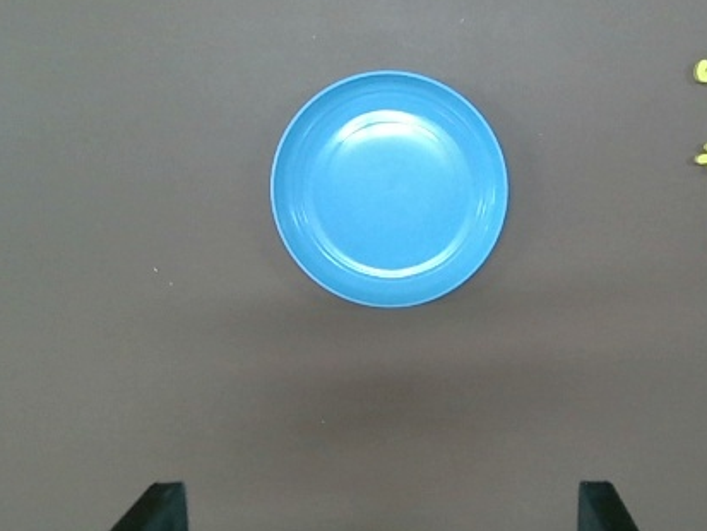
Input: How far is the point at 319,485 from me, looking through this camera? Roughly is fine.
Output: About 63 cm
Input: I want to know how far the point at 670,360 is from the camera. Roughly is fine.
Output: About 58 cm
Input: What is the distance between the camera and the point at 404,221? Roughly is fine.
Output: About 57 cm
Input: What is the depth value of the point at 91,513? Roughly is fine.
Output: About 66 cm
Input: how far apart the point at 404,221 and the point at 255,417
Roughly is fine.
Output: About 23 cm
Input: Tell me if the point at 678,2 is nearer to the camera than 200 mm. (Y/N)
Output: N
